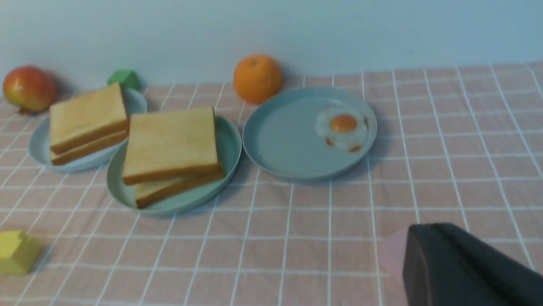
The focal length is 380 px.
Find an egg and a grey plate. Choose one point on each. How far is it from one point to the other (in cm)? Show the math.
Egg: at (342, 128), depth ≈ 53.2 cm
Grey plate: at (285, 147), depth ≈ 53.1 cm
Offset in the image plane ≈ 8.2 cm
Depth offset = 53.2 − 53.1 = 0.1 cm
Straight-line distance = √(offset in the image plane² + depth offset²) = √(8.2² + 0.1²) = 8.2 cm
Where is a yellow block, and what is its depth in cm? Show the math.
Pixel: (19, 247)
Opposite edges: (21, 231), (21, 275)
Size in the image = 275 − 231 = 44 px
Actual size ≈ 4.9 cm
Distance from the camera = focal length × actual size / size in the image = 380 × 4.9 / 44 = 42.3 cm
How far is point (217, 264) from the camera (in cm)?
41.4
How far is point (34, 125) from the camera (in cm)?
66.8
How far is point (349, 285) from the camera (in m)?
0.373
